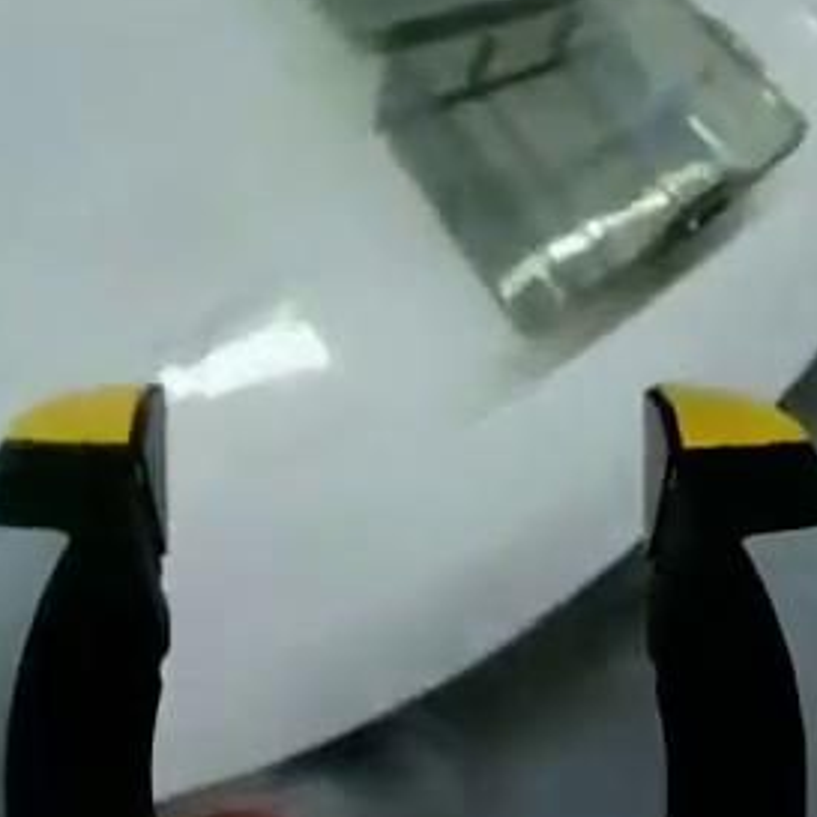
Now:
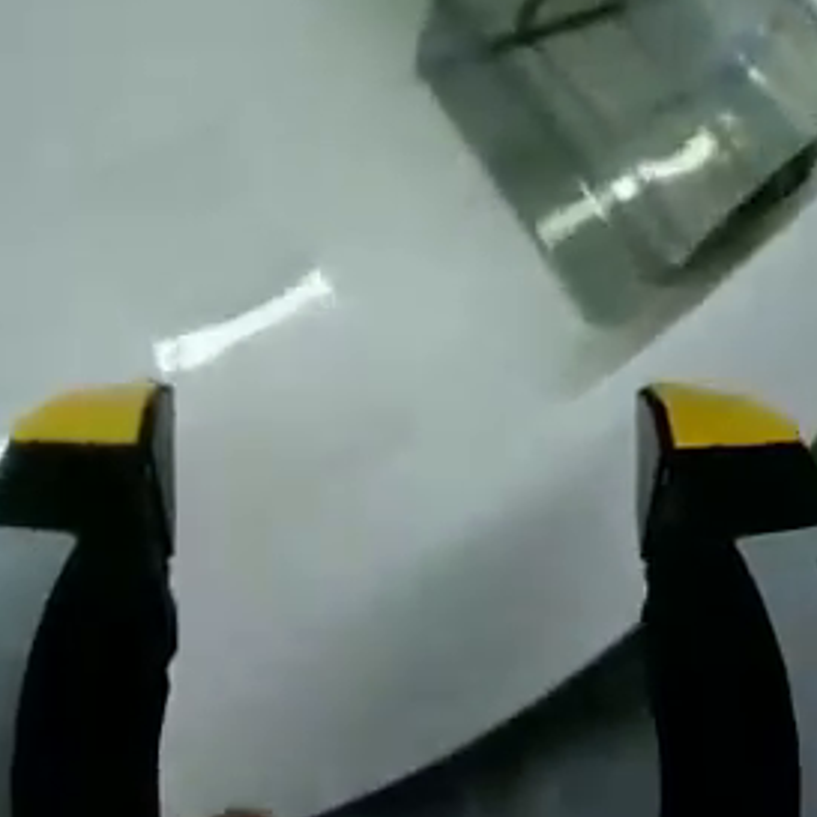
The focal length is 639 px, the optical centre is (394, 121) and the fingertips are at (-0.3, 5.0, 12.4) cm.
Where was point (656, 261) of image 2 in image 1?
[583, 290]
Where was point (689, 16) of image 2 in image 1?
[625, 68]
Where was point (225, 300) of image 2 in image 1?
[199, 333]
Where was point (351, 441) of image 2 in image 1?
[311, 451]
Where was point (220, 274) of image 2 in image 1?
[199, 310]
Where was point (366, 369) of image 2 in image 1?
[324, 389]
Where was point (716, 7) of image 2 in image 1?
[650, 59]
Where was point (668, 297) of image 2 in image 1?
[592, 321]
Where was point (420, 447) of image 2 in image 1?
[379, 461]
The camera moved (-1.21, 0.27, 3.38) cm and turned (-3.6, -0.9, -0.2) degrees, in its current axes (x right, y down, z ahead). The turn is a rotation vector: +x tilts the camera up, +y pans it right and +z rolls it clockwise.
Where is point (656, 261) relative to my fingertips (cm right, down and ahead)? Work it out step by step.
In image 1: (583, 290)
Lens distortion: too large to triangulate
Estimated depth ≈ 14.7 cm
Right of the camera ≈ 6.6 cm
Down from the camera ≈ 3.5 cm
Offset = (right, down, depth) - fingertips = (6.6, 3.5, 14.7) - (-0.3, 5.0, 12.4) = (6.9, -1.5, 2.3) cm
Between the fingers? no
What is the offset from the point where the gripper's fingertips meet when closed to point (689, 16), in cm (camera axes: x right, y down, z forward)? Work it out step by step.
In image 1: (625, 68)
Lens distortion: too large to triangulate
Estimated depth ≈ 26.0 cm
Right of the camera ≈ 13.2 cm
Down from the camera ≈ -4.7 cm
Offset = (right, down, depth) - fingertips = (13.2, -4.7, 26.0) - (-0.3, 5.0, 12.4) = (13.5, -9.7, 13.6) cm
Between the fingers? no
